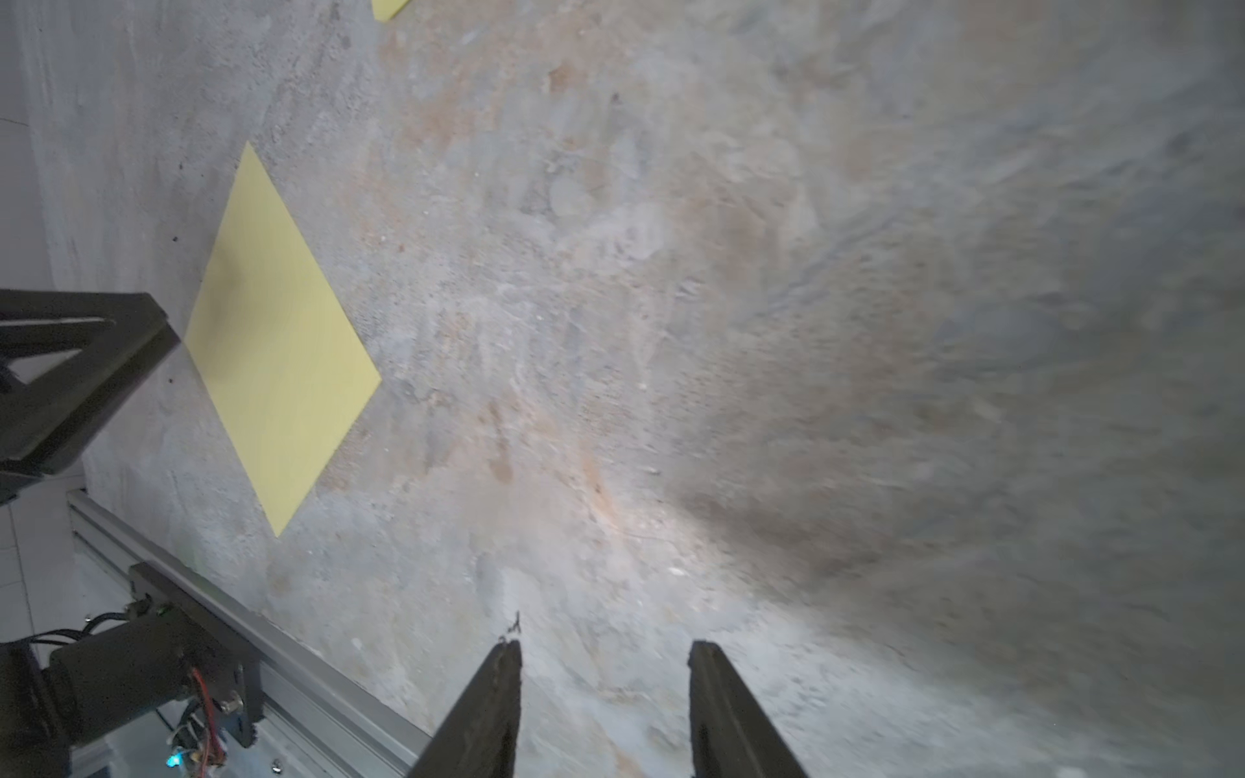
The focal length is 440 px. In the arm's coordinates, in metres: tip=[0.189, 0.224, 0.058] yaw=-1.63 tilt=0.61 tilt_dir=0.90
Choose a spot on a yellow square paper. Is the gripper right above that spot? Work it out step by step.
Yellow square paper: pixel (283, 363)
Where the gripper would land: (684, 566)
Error right in the image ≈ -0.226 m
Error up in the image ≈ 0.056 m
Image right, in the arm's axes = (cos(yaw), sin(yaw)) = (cos(-1.63), sin(-1.63)) = (-0.059, -0.998)
Image up, in the arm's axes = (-sin(yaw), cos(yaw)) = (0.998, -0.059)
Move = error right × image right + error up × image up = -0.226 × (-0.059, -0.998) + 0.056 × (0.998, -0.059) = (0.069, 0.222) m
Target = tip + move = (0.189, 0.224) + (0.069, 0.222) = (0.258, 0.446) m
Distance to move = √(0.069² + 0.222²) = 0.232 m
Lined up (within 0.02 m)? 0.232 ≥ 0.02, so no
